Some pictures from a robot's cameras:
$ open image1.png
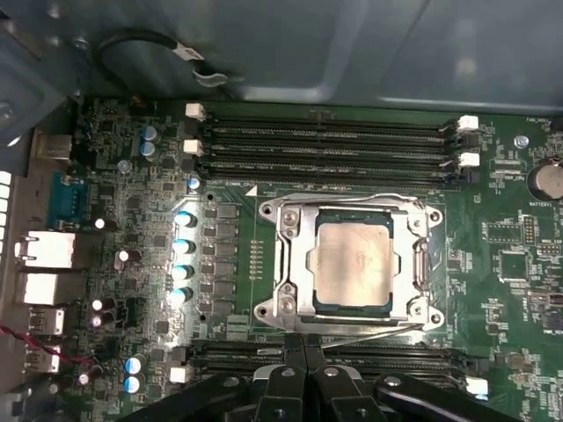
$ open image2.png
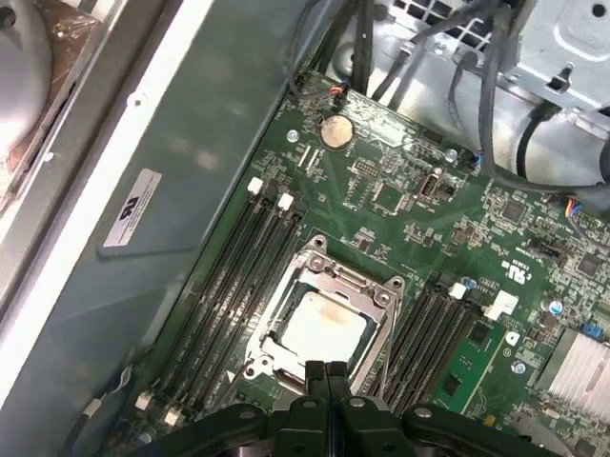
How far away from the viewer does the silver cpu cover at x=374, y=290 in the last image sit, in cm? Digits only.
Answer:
23.4
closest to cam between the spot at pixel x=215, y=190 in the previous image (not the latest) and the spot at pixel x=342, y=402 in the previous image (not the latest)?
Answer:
spot at pixel x=342, y=402 in the previous image (not the latest)
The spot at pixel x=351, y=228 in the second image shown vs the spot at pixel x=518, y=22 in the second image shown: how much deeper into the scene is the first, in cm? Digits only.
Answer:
7.7
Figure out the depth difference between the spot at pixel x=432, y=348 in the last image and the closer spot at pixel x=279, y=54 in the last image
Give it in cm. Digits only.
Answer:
3.6
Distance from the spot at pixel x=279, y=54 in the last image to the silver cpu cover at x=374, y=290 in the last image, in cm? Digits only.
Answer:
14.6
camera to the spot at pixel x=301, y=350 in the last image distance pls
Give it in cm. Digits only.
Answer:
23.3
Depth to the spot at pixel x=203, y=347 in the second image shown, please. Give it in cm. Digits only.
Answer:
24.0
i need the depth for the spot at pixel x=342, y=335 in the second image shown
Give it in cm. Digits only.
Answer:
23.1
